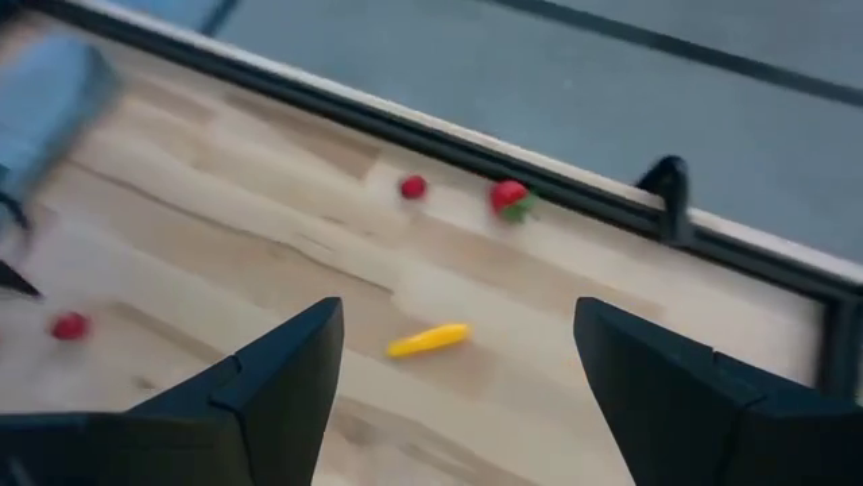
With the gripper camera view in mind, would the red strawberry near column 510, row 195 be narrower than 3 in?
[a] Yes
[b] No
a
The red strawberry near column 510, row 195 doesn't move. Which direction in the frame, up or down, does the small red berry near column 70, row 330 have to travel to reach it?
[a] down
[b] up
b
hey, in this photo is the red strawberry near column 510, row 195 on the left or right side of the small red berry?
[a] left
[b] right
b
